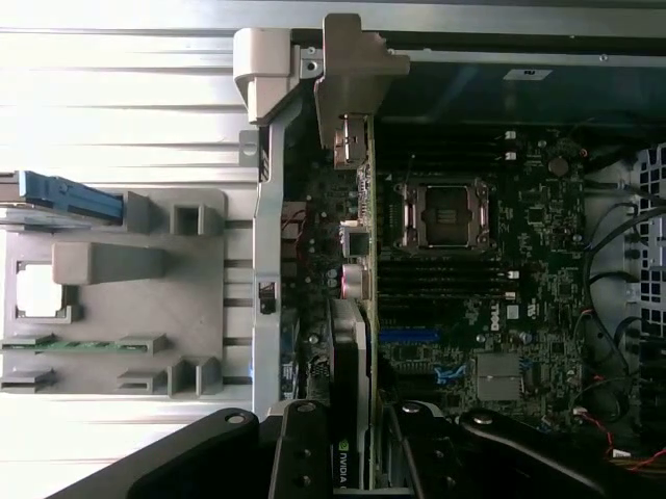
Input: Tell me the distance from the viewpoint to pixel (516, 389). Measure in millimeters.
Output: 401 mm
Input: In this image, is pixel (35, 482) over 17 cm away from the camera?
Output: Yes
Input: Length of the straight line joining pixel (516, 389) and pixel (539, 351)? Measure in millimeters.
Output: 44 mm
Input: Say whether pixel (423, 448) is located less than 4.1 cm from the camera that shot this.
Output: No
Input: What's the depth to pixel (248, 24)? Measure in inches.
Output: 16.6 in
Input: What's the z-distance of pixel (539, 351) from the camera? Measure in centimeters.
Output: 40.8 cm
